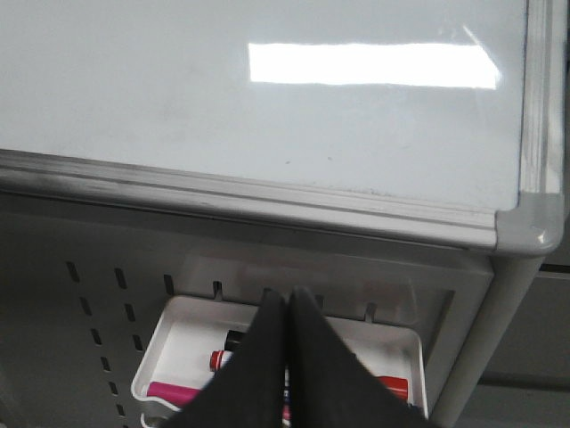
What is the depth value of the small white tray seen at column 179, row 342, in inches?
13.5 inches
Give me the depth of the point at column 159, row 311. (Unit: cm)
37.4 centimeters
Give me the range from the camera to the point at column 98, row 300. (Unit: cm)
37.4 centimeters
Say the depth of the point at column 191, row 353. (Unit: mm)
338 millimeters
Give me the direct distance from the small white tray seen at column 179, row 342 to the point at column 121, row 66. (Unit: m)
0.210 meters
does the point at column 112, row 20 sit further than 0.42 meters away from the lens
No
